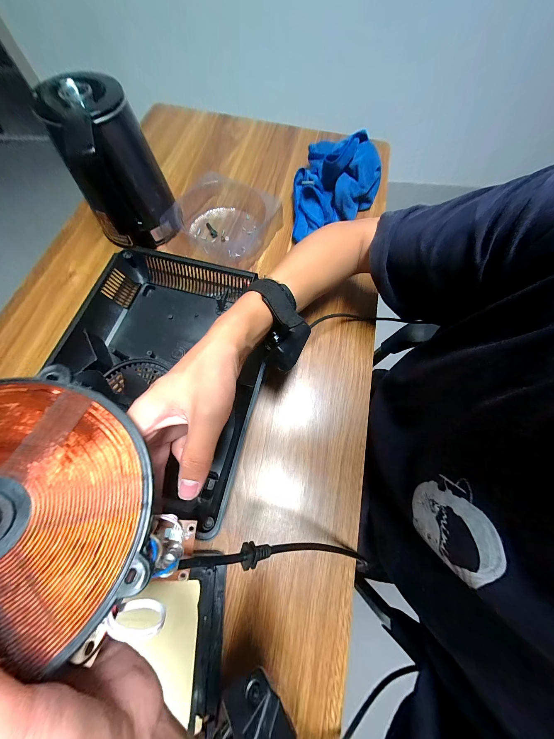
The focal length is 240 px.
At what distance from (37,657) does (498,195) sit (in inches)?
16.60

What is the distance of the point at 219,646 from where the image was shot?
0.829 feet

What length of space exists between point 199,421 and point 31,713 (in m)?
0.134

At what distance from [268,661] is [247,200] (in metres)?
0.671

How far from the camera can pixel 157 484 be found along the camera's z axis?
0.672 ft

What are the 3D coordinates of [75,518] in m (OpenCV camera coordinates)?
(-0.115, 0.085, 0.137)

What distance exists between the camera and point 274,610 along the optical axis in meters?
0.268

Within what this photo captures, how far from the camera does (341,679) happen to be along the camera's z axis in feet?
0.826

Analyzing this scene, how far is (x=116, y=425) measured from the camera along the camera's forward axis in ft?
0.519

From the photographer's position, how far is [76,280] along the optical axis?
1.361 feet

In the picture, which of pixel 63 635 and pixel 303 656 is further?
pixel 303 656

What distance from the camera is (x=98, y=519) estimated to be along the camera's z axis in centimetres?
13.9

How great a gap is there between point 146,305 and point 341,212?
1.324 feet

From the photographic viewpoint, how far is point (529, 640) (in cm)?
15.2

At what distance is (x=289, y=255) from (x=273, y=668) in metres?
0.444

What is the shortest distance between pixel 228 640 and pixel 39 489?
0.865ft

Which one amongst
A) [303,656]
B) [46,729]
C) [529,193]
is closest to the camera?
[46,729]

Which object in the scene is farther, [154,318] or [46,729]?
[154,318]

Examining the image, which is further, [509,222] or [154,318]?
[154,318]

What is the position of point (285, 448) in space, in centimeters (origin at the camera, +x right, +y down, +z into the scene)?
(1.2, 10.9, 32.8)

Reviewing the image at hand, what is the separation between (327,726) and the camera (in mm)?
238

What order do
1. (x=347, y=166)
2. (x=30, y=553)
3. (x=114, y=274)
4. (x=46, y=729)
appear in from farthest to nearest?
(x=347, y=166)
(x=114, y=274)
(x=30, y=553)
(x=46, y=729)

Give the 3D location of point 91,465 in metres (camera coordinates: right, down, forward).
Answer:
(-0.114, 0.059, 0.146)
